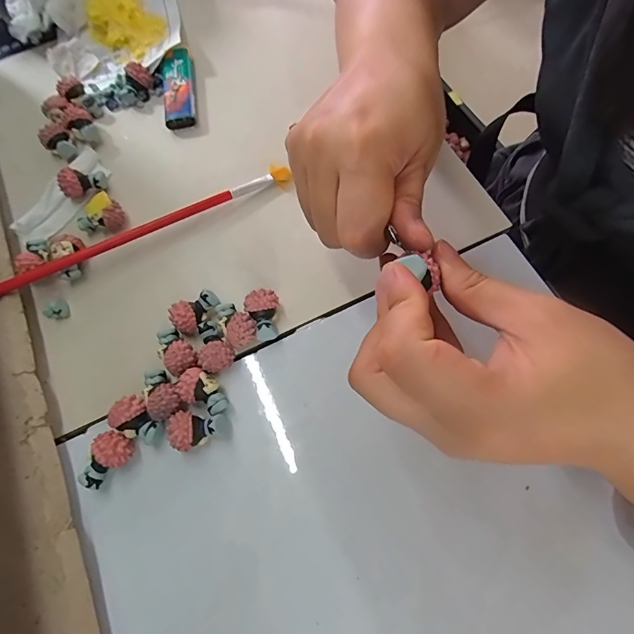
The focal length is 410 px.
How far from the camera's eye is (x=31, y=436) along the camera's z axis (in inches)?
8.36

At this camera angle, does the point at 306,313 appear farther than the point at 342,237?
Yes

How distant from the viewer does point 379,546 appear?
19.7 cm

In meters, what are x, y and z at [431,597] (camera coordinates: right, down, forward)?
(0.053, 0.129, 0.187)

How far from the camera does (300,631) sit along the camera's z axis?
0.186 m

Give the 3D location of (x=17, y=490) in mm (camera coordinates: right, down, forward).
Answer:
(-149, 86, 201)

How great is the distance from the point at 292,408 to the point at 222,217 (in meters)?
0.139

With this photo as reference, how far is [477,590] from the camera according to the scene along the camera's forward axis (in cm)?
18.7

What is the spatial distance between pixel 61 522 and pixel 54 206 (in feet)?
0.676

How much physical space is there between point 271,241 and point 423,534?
0.187 metres

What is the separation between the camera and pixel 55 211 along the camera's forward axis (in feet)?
0.933

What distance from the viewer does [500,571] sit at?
7.40 inches

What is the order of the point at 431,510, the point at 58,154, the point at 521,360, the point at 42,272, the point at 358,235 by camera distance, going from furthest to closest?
the point at 58,154
the point at 42,272
the point at 431,510
the point at 358,235
the point at 521,360

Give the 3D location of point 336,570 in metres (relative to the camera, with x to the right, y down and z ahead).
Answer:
(0.009, 0.122, 0.195)

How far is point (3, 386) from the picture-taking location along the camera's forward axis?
222 mm

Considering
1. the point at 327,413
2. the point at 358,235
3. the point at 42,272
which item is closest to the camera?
the point at 358,235

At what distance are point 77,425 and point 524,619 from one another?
24.5 centimetres

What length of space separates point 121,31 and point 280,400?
0.341 meters

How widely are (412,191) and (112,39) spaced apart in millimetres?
332

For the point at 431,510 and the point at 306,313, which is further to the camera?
the point at 306,313

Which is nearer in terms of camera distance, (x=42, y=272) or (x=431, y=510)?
(x=431, y=510)

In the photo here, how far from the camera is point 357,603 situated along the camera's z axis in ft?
0.619

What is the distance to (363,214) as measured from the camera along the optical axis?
159mm
